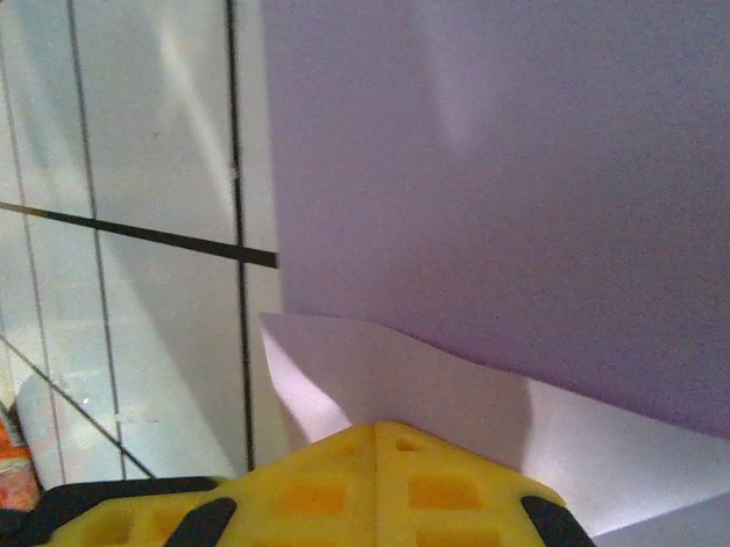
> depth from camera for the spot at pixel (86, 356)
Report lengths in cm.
21.5 cm
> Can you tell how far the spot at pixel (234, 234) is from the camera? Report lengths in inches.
4.7 in
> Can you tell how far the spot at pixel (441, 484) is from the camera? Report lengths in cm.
7.0 cm
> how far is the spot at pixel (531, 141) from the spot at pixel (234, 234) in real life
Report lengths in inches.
3.1 in
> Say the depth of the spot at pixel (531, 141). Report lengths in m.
0.067 m
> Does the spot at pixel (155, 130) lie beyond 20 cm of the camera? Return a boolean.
false
